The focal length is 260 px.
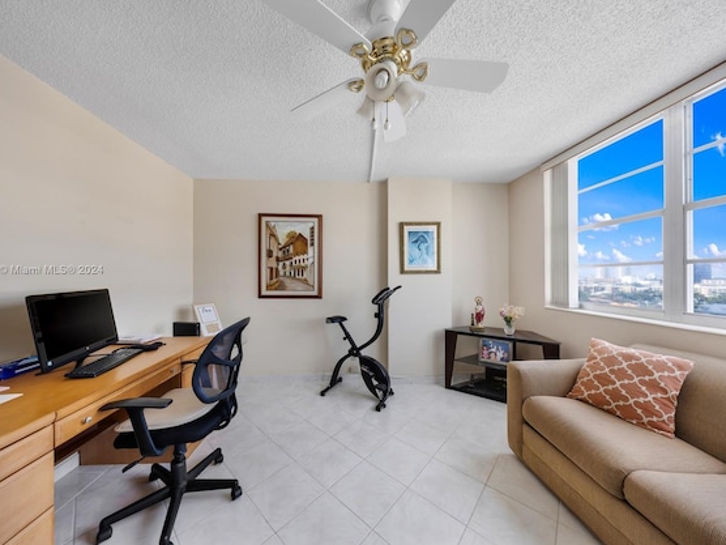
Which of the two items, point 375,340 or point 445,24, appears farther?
point 375,340

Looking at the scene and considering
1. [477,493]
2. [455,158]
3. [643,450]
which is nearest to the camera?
[643,450]

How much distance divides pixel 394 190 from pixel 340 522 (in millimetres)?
2953

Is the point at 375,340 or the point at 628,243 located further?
the point at 375,340

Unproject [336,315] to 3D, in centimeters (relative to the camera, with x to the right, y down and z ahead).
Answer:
(-35, 53, 328)

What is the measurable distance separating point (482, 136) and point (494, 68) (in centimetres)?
125

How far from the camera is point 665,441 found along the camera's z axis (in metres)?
1.40

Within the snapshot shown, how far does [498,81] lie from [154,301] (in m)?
3.12

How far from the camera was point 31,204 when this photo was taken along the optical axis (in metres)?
1.47

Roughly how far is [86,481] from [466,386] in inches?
126

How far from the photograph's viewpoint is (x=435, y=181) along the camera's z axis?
321cm

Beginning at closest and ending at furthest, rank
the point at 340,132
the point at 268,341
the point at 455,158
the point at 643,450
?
the point at 643,450 → the point at 340,132 → the point at 455,158 → the point at 268,341

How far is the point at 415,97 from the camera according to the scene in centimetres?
125

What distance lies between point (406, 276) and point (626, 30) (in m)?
2.35

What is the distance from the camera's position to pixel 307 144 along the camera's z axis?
2314 mm

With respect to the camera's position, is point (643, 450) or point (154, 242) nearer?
point (643, 450)

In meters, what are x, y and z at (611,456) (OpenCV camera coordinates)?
(1.13, 0.84, 1.26)

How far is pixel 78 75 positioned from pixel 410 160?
2455 mm

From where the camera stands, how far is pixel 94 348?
1.53m

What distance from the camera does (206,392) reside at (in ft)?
4.65

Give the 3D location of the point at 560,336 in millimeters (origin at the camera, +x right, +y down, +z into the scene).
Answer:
(1927, 624, 2676)

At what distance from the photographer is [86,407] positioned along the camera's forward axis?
3.62 feet

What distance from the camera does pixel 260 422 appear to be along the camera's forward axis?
2282 millimetres
